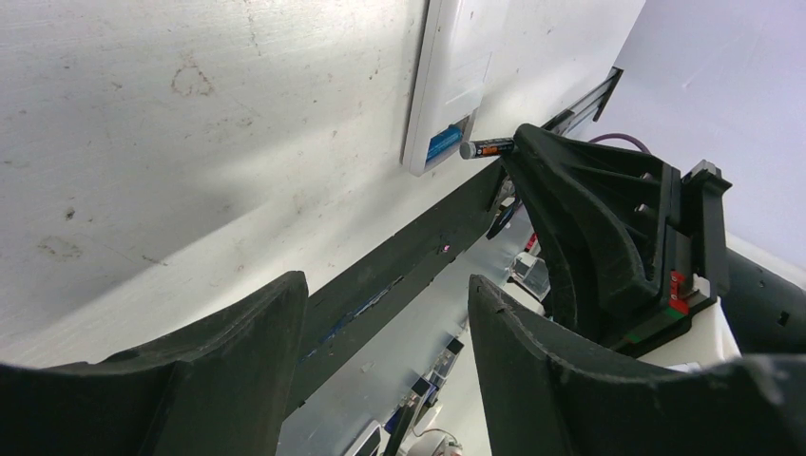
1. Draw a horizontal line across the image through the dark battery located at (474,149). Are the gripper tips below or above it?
The gripper tips appear below the dark battery located at (474,149) in the image.
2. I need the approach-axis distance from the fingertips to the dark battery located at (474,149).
9.7 cm from the fingertips.
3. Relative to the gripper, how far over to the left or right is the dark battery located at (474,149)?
4.4 cm to the right, approximately.
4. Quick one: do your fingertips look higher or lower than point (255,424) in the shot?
In the shot, the fingertips appear higher than point (255,424).
